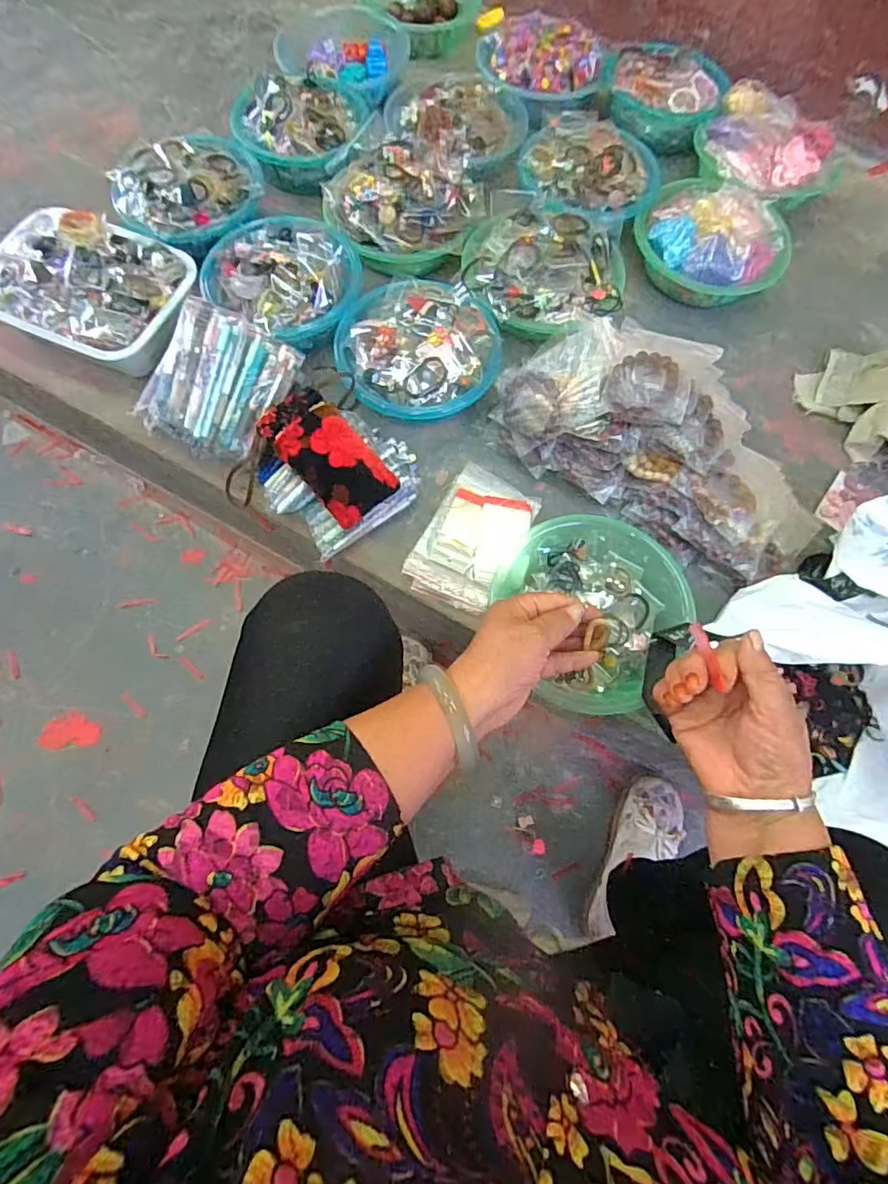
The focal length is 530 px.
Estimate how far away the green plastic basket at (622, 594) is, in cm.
65.4
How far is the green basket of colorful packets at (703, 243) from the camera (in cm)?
84.9
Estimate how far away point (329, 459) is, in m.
0.643
